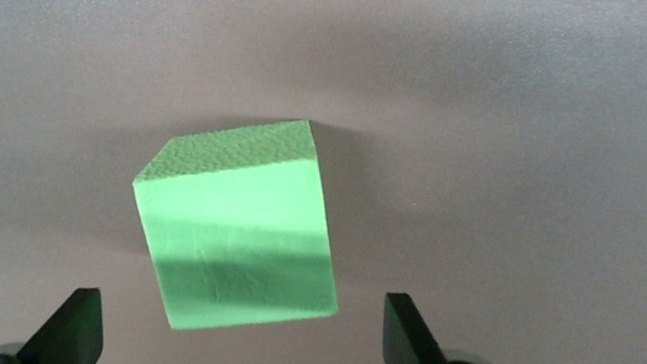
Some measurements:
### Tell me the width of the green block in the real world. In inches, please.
2.4 inches.

